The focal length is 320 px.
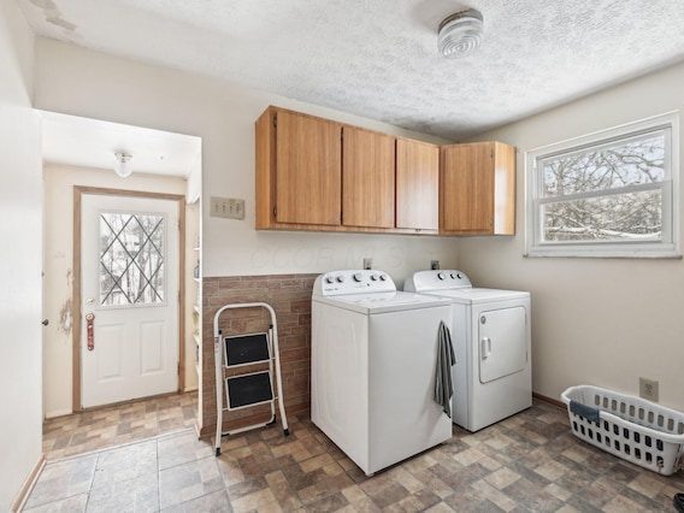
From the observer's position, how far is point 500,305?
102 inches

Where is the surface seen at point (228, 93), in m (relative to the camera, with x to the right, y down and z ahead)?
(-0.86, -1.22, 2.34)

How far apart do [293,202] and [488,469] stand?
83.0 inches

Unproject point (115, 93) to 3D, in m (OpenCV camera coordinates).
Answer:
(-1.46, -1.05, 1.97)

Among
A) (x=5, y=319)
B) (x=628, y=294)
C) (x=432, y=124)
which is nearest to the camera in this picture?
(x=5, y=319)

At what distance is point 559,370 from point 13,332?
3.78 meters

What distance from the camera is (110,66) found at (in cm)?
196

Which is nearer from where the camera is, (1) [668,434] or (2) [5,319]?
(2) [5,319]

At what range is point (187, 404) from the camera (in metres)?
2.88

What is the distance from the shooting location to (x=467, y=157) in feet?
9.81

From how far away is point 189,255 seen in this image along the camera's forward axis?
3.20 meters

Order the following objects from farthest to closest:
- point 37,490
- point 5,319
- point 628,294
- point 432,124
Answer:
point 432,124, point 628,294, point 37,490, point 5,319

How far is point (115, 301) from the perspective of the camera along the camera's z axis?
2.92m

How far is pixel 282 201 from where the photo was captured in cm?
220

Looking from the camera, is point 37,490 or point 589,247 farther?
point 589,247

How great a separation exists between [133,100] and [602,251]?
3591 mm

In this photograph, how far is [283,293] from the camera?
2.56 m

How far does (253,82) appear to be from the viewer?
92.1 inches

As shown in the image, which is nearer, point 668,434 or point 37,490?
point 37,490

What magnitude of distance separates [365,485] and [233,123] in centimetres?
255

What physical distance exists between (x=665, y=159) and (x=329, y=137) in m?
2.34

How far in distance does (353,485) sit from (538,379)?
2.09 m

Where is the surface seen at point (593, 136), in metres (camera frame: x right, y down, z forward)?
(1.98, -0.95, 2.64)
